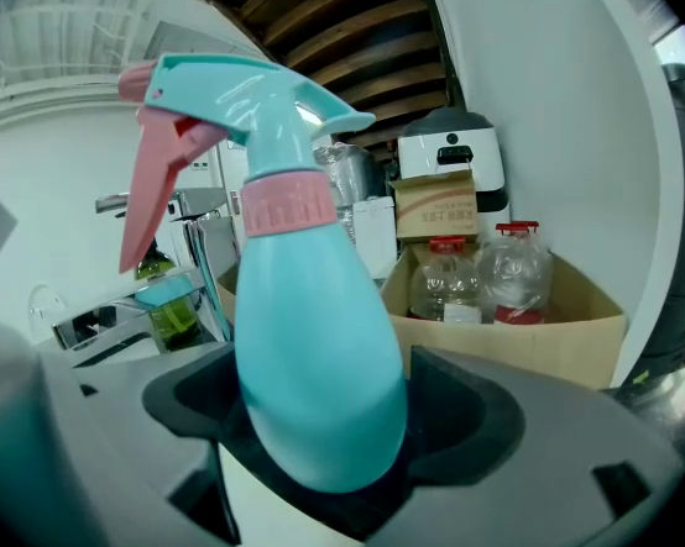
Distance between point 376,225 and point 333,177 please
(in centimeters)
approx 60.2 centimeters
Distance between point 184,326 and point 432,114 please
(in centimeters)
approx 115.2 centimeters
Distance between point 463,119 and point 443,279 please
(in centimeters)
approx 75.0 centimeters
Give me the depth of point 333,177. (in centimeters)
Approximately 109.3 centimeters.
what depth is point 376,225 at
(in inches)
28.0 inches.
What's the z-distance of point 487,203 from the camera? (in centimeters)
The depth is 70.3 centimeters.
